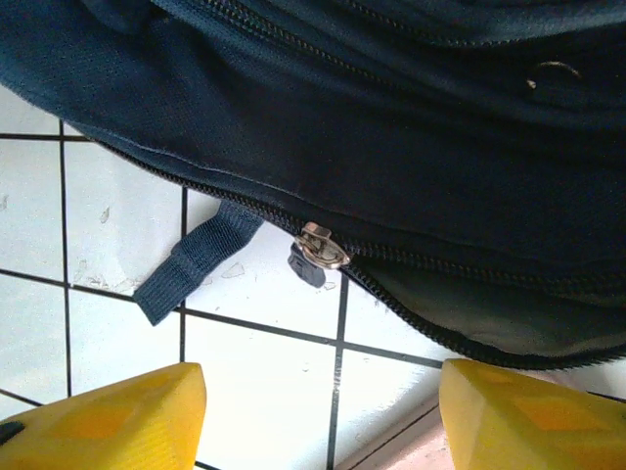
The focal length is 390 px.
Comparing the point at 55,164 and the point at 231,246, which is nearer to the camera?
the point at 231,246

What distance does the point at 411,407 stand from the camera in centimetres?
19.2

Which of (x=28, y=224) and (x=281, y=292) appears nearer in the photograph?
(x=281, y=292)

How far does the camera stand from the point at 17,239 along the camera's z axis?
0.919 feet

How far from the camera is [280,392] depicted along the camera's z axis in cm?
21.7

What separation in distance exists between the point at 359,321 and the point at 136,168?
0.160 metres

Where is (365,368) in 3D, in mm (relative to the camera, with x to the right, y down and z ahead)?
(27, 66, 198)

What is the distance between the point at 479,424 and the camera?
72 millimetres

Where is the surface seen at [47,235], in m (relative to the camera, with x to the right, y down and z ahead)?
(-0.186, -0.003, 0.268)

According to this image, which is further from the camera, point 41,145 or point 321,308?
point 41,145

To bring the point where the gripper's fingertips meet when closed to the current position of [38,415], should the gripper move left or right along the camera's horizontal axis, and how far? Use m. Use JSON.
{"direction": "left", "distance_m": 0.050}

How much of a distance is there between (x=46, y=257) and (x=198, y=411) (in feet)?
0.806

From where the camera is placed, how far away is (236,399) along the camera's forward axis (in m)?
0.229

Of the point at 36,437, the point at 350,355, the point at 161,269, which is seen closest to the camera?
the point at 36,437

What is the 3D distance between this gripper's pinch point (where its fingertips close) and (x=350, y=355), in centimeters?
11.1

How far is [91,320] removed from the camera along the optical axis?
263 mm

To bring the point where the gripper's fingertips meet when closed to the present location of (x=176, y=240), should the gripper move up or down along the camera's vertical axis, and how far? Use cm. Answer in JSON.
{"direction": "up", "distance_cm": 3.4}

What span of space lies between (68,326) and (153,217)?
4.46 inches

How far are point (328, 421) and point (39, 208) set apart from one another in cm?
24.1

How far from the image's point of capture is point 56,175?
10.19 inches

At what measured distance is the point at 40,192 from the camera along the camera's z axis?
0.266 meters

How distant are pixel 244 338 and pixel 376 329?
0.077 meters

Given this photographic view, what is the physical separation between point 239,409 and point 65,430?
0.179 m

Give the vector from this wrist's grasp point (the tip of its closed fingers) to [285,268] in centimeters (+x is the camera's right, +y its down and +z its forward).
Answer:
(-1.7, -1.9, 11.4)

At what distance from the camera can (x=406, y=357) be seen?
7.47 inches

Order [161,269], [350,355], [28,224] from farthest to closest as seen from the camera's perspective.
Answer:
[28,224]
[161,269]
[350,355]

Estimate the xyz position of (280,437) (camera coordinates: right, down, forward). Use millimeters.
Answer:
(-19, 114, 221)
